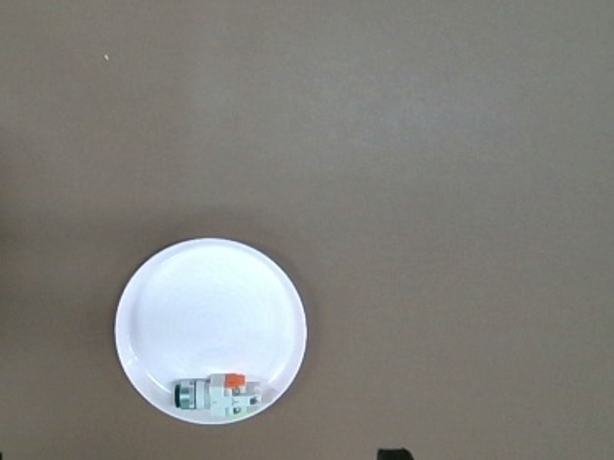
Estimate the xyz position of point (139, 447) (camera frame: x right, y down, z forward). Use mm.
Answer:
(-171, 222, 627)

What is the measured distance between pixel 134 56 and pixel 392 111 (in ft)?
0.817

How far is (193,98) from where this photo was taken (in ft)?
1.942

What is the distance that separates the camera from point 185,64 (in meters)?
0.588

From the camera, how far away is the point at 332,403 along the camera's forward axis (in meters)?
0.637

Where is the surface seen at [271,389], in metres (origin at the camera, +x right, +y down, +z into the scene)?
(-0.035, 0.155, 0.617)

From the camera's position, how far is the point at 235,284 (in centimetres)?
60.8

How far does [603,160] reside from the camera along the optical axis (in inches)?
24.82

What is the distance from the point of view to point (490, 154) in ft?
2.038

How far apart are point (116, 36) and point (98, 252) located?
20.7 centimetres

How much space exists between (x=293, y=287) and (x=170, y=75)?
0.232 metres

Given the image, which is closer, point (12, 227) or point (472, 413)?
point (12, 227)

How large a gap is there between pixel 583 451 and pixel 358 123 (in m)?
0.398

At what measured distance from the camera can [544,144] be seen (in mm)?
624

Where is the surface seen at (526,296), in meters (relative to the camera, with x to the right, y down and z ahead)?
(0.211, 0.064, 0.640)

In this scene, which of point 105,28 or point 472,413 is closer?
point 105,28

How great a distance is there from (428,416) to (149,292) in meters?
0.304

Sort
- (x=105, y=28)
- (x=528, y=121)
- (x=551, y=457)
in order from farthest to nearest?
(x=551, y=457) > (x=528, y=121) > (x=105, y=28)

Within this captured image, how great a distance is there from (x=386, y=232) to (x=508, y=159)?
134 millimetres

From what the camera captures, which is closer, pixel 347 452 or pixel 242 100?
pixel 242 100

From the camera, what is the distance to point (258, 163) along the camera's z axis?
60.4cm

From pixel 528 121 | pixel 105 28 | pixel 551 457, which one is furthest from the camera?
pixel 551 457

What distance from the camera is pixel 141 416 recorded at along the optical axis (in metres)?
0.624
